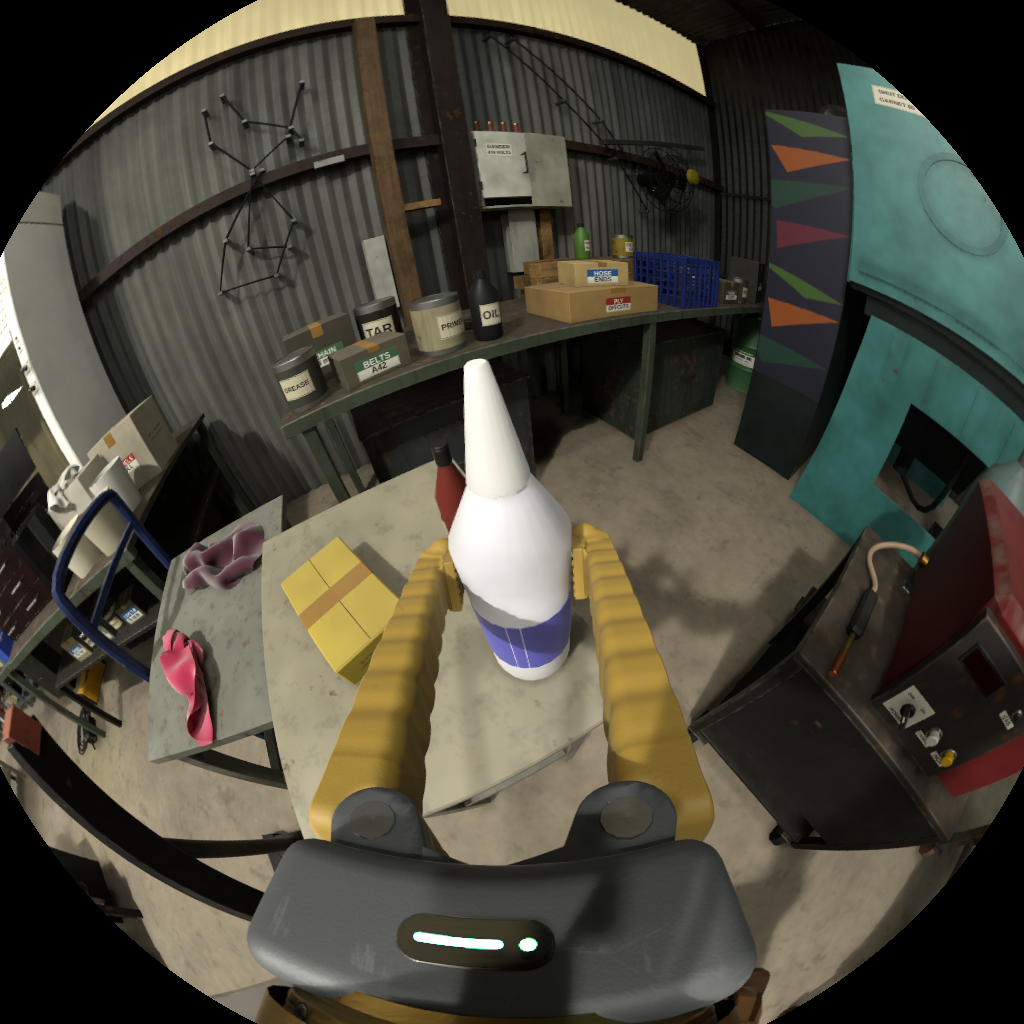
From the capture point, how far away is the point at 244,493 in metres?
1.616

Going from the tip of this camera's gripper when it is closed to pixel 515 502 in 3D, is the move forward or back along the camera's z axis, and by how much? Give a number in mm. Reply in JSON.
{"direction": "back", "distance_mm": 71}

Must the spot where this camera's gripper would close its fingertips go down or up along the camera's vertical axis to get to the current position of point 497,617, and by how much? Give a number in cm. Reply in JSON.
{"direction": "down", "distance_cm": 3.0}

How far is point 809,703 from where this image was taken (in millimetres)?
356

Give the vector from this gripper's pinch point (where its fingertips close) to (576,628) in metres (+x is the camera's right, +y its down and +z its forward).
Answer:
(0.061, 0.082, 0.094)

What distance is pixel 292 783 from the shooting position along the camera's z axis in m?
0.216

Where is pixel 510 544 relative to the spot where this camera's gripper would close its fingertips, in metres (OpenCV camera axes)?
(-0.003, -0.018, -0.066)

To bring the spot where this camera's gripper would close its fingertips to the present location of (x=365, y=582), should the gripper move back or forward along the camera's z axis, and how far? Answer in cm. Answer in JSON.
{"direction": "forward", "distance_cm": 11.3}

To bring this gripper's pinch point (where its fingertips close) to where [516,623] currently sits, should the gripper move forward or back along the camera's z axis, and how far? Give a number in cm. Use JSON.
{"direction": "back", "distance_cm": 2.8}

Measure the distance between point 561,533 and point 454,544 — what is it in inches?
2.28

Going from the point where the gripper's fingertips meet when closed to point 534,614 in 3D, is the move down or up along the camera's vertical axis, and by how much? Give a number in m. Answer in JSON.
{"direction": "down", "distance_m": 0.027}

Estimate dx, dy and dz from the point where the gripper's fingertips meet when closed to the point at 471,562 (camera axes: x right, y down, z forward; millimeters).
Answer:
(-24, -8, -56)

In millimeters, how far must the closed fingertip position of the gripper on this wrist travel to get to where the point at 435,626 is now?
94

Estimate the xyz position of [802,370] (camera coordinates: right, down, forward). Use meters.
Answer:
(1.464, -0.713, 1.197)

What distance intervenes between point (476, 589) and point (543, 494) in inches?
2.51

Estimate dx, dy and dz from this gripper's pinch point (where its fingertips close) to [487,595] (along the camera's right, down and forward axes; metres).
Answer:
(-0.016, 0.012, -0.046)

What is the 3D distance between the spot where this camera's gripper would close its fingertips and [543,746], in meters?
0.168

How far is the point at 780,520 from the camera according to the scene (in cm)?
136.6

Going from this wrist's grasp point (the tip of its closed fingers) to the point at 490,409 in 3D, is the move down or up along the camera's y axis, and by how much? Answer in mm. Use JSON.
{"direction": "up", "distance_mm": 75}

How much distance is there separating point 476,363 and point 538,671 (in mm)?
243
